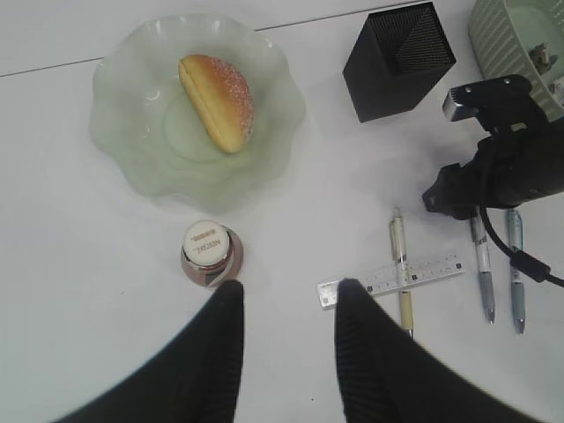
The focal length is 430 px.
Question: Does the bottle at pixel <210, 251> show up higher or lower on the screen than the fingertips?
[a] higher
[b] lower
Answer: a

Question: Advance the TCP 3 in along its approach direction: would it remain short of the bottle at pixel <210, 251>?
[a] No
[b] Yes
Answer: b

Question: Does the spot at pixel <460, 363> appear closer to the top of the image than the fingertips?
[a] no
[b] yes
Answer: a

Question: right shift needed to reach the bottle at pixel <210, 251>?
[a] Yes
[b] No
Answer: b

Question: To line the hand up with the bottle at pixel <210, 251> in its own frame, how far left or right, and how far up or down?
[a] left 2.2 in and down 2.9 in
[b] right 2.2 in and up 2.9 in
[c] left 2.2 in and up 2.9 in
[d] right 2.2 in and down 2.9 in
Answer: a

